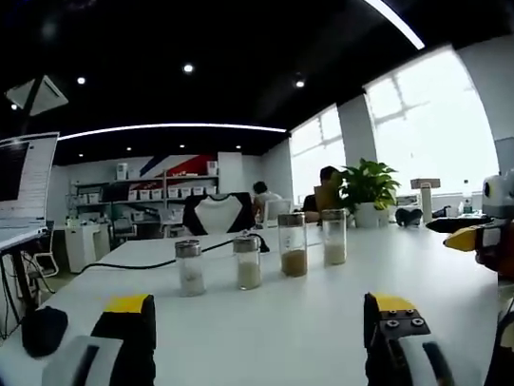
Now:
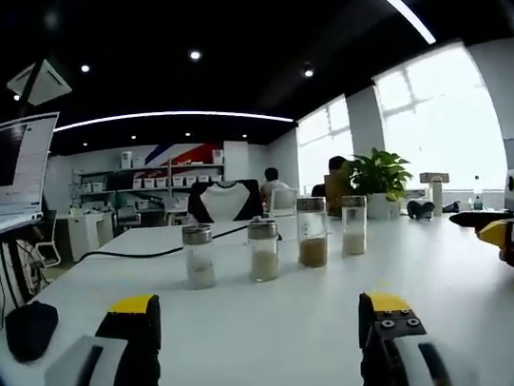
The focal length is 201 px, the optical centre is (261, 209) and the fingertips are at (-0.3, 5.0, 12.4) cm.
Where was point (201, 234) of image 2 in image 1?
[191, 249]
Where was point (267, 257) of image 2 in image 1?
[251, 268]
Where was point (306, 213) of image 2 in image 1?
[287, 227]
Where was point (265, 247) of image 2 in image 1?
[249, 259]
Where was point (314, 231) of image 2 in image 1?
[297, 243]
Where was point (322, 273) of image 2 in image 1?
[303, 282]
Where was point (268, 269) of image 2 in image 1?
[251, 279]
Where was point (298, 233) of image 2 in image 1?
[280, 246]
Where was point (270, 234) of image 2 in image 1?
[252, 248]
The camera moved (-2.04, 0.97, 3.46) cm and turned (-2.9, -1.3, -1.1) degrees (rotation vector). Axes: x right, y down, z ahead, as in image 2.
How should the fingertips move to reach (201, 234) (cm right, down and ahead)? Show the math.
Match in image 1: (191, 249)
Lens distortion: small
Without the rotation = (191, 249) rotated by (2.9, 1.3, 1.1) degrees = (196, 237)
Shift in x = 196 − 201 = -5 px, too small to triangulate
Depth by eye ≈ 25.8 cm
Right of the camera ≈ -8.1 cm
Down from the camera ≈ 3.4 cm
From the fingertips = (right, down, depth) − fingertips = (-8.1, 3.4, 25.8) − (-0.3, 5.0, 12.4) = (-7.8, -1.6, 13.4) cm
Would the fingertips close on that exact spot? no
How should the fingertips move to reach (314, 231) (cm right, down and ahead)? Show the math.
Match in image 1: (297, 243)
Lens distortion: too large to triangulate
Depth by eye ≈ 32.7 cm
Right of the camera ≈ 9.0 cm
Down from the camera ≈ 3.7 cm
From the fingertips = (right, down, depth) − fingertips = (9.0, 3.7, 32.7) − (-0.3, 5.0, 12.4) = (9.3, -1.3, 20.3) cm
Would the fingertips close on that exact spot? no
